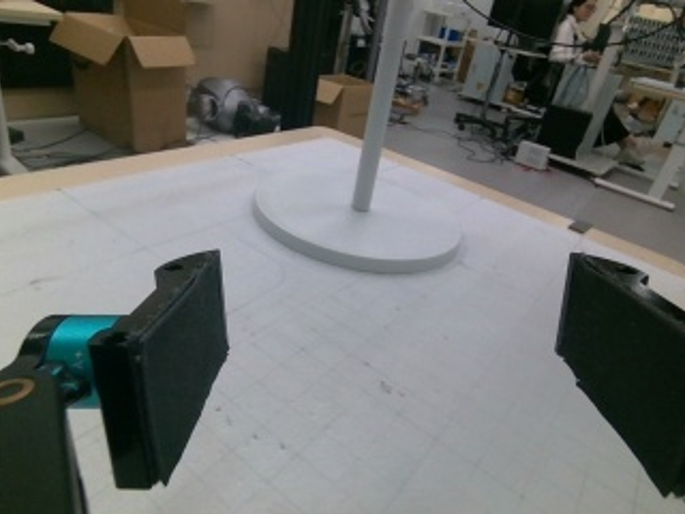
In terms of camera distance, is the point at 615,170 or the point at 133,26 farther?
the point at 615,170

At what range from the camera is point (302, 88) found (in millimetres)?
1532

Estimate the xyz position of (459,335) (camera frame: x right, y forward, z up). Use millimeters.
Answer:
(83, 332, -56)

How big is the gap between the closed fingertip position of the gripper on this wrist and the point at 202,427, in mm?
161

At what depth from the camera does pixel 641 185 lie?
320.5cm

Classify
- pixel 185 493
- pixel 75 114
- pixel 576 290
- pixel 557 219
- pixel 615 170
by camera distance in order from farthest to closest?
1. pixel 615 170
2. pixel 75 114
3. pixel 557 219
4. pixel 185 493
5. pixel 576 290

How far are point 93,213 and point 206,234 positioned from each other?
0.10 meters

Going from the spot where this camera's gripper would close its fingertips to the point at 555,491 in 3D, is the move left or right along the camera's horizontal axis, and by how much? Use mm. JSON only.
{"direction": "right", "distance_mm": 97}

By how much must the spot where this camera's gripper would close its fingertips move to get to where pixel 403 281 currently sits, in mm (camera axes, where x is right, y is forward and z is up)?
(39, 269, -13)

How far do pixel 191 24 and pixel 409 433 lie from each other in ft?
9.82

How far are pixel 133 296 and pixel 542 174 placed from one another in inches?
124.97

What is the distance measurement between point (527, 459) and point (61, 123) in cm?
270.7

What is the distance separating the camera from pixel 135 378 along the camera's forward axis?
64mm

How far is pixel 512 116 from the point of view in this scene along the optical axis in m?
3.63

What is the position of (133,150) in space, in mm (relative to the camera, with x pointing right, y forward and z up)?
(-969, 2159, 492)

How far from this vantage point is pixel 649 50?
323.3cm

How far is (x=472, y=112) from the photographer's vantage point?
4074 millimetres

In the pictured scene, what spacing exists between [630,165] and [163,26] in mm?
3359

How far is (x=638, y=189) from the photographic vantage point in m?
3.09

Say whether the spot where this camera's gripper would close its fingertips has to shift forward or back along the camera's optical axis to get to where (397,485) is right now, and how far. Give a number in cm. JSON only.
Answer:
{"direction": "forward", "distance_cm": 10.8}

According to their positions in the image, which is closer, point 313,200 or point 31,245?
point 31,245

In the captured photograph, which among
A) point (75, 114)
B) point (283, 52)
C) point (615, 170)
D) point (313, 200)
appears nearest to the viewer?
point (313, 200)

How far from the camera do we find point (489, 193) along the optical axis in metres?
0.67

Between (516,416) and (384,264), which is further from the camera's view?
(384,264)

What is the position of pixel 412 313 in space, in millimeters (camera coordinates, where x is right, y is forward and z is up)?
(52, 346, -42)

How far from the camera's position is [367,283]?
0.37m

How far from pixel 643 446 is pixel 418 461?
0.18 metres
